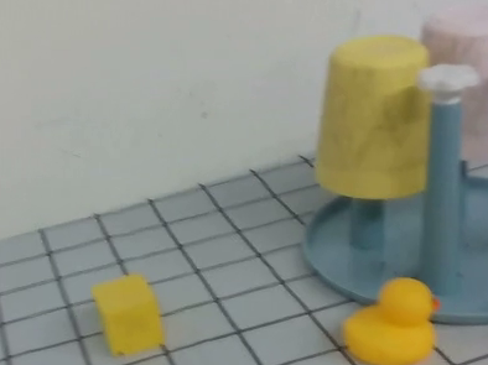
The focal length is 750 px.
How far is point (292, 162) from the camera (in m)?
0.696
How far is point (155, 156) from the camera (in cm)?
65.2
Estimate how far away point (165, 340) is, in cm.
48.8
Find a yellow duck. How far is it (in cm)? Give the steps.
Pixel: (390, 334)
Edge pixels: (362, 360), (432, 296)
Apparent size = sqrt((432 - 362)**2 + (360 - 296)**2) = 95 px
Real size ~ 5.3 cm
Distance = focal length * real size / apparent size = 750 * 5.3 / 95 = 41.8 cm
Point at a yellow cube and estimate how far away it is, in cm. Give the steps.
Pixel: (126, 301)
Edge pixels: (119, 279), (140, 350)
Apparent size = sqrt((140 - 119)**2 + (350 - 279)**2) = 74 px
Real size ~ 4.8 cm
Distance = focal length * real size / apparent size = 750 * 4.8 / 74 = 48.6 cm
